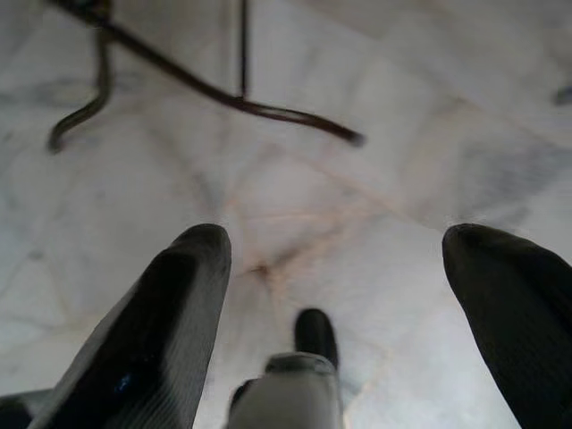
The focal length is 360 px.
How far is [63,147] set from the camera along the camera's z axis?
0.829 m

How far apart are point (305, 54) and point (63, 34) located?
581 millimetres

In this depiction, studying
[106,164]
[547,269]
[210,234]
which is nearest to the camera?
[547,269]

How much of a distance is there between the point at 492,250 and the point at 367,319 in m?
0.585

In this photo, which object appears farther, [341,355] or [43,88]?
[43,88]

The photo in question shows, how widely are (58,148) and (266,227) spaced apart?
1.782ft

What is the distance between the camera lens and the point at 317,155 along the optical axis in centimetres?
70.9

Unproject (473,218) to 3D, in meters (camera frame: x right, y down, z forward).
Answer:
(0.336, 0.009, 0.648)

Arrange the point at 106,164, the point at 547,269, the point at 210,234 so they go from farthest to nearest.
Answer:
the point at 106,164 → the point at 210,234 → the point at 547,269

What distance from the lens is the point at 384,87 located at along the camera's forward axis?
79.2cm

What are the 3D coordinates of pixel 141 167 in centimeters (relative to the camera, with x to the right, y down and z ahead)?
(-32.5, -10.2, 80.4)

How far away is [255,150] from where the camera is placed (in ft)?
2.411

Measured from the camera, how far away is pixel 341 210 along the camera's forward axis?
0.671m

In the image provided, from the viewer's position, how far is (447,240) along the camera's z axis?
102 mm

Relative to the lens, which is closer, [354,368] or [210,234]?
[210,234]

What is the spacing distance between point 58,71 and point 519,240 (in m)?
1.024

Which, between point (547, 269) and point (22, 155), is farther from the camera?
point (22, 155)

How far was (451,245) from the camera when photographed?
0.319 feet

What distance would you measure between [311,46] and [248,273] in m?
0.528

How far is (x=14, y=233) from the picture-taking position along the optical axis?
81.5 cm

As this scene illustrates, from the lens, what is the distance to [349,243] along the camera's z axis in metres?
0.657

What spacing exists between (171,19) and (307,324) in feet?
2.474

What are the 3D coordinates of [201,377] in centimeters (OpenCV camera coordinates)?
(-1.8, 3.5, 7.6)
